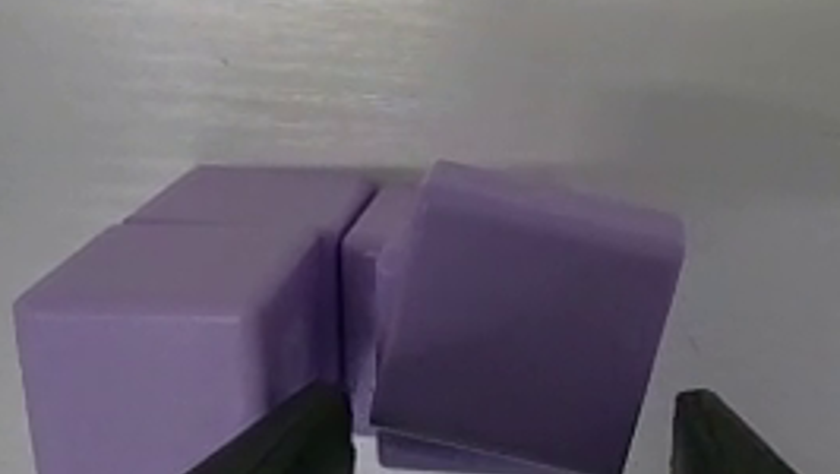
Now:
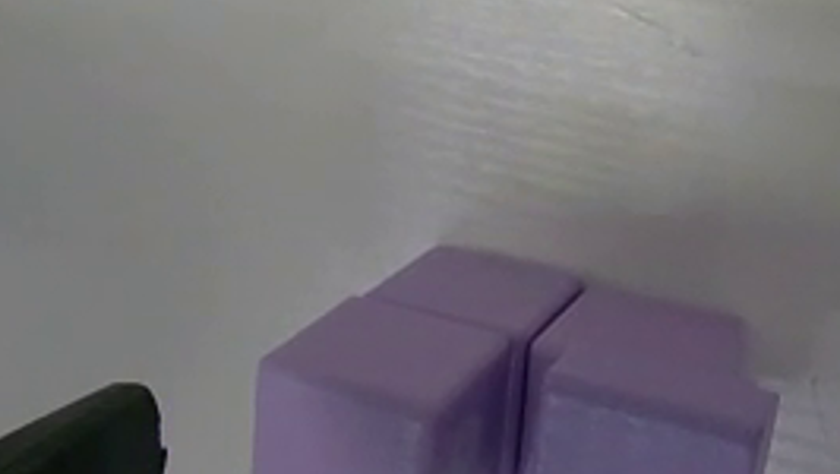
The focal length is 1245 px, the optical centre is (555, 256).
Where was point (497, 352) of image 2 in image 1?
[308, 248]
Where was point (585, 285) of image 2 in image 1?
[380, 184]
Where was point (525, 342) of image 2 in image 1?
[335, 238]
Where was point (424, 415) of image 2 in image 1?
[244, 316]
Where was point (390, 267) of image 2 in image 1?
[138, 204]
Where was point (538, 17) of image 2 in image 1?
out of view
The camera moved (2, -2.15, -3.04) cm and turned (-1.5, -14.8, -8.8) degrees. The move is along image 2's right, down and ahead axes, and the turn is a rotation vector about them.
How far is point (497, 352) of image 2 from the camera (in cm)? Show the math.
Same point in image 1: (308, 248)
Lens distortion: small
Corrected for the turn = (308, 248) rotated by (1.5, 14.8, 8.8) degrees = (638, 203)
Shift in y = 203 - 352 = -149 px
Pixels from centre = 203 - 256 = -53 px
Depth = (focal length * move down - pixels from centre * move ahead) / shift = (1245 * (-2.15) - (-53) * (-3.04)) / (-149) = (-2676.75 - 161.12) / (-149) = -2837.87 / (-149) = 19.0 cm
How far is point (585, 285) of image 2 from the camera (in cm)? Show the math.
Same point in image 1: (380, 184)
Lens distortion: small
Corrected for the turn = (380, 184) rotated by (1.5, 14.8, 8.8) degrees = (718, 150)
Shift in y = 150 - 285 = -135 px
Pixels from centre = 150 - 256 = -106 px
Depth = (focal length * move down - pixels from centre * move ahead) / shift = (1245 * (-2.15) - (-106) * (-3.04)) / (-135) = (-2676.75 - 322.24) / (-135) = -2998.99 / (-135) = 22.2 cm
